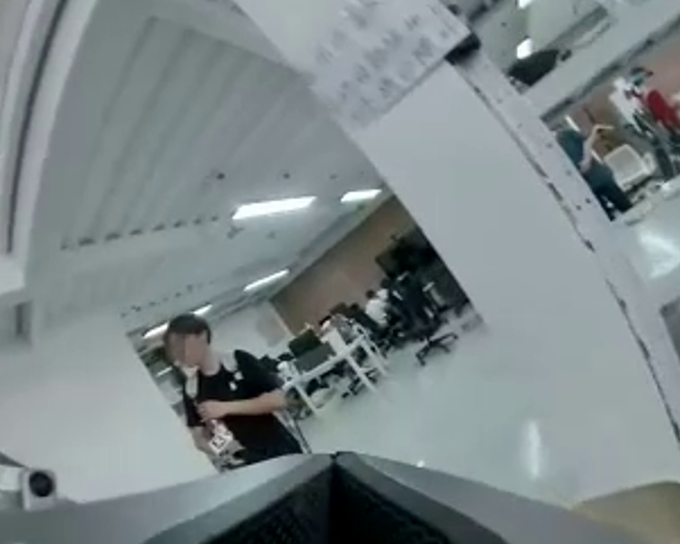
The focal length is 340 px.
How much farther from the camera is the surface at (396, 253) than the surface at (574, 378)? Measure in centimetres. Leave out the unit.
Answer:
435
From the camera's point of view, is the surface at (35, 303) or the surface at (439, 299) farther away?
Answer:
surface at (439, 299)
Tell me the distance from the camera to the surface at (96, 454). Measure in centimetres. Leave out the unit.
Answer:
248
